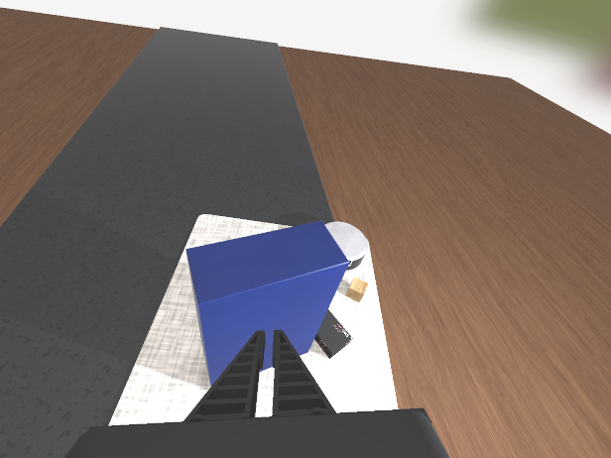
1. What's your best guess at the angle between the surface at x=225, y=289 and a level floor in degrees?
~0 degrees
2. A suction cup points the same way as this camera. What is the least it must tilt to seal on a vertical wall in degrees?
~45 degrees
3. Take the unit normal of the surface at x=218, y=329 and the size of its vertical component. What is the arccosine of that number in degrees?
~90 degrees
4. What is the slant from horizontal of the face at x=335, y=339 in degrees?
~0 degrees
